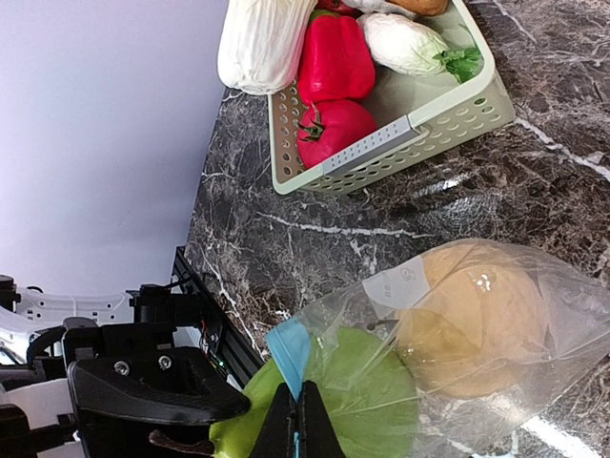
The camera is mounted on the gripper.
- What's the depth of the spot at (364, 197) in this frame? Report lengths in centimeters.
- It's about 31.7 cm away.
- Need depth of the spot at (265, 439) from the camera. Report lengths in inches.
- Roughly 2.5 in.
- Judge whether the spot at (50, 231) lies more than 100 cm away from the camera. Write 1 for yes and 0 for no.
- 0
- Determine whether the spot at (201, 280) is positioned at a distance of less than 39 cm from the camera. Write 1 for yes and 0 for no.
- 0
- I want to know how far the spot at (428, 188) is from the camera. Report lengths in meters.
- Around 0.261 m.
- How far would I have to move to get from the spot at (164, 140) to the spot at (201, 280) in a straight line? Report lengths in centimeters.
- I get 30.3 cm.
